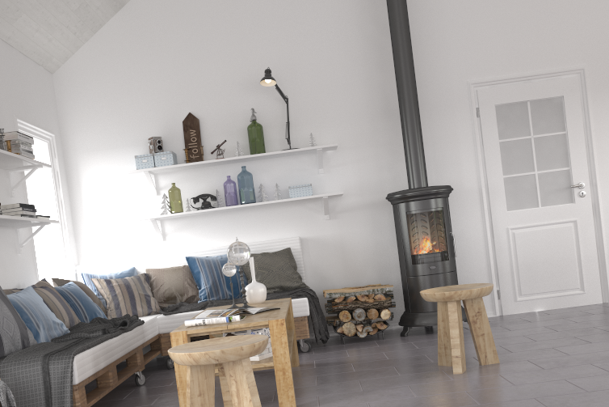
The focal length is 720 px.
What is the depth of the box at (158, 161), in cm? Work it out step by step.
Edges: (135, 162), (176, 157)
True span: about 36.6 cm
Span in the image = sqrt((176 - 135)^2 + (162 - 157)^2) = 41 px
Depth = focal length * true span / span in the image = 720 * 36.6 / 41 = 642.7 cm
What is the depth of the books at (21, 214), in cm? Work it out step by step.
Edges: (2, 211), (35, 214)
True span: about 22.9 cm
Span in the image = sqrt((35 - 2)^2 + (214 - 211)^2) = 33 px
Depth = focal length * true span / span in the image = 720 * 22.9 / 33 = 499.6 cm
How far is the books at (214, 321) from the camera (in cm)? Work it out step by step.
Edges: (184, 323), (243, 317)
True span: about 33.1 cm
Span in the image = sqrt((243 - 184)^2 + (323 - 317)^2) = 59 px
Depth = focal length * true span / span in the image = 720 * 33.1 / 59 = 403.9 cm
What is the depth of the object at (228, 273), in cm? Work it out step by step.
Edges: (227, 260), (236, 308)
True span: about 32.5 cm
Span in the image = sqrt((236 - 227)^2 + (308 - 260)^2) = 49 px
Depth = focal length * true span / span in the image = 720 * 32.5 / 49 = 477.6 cm
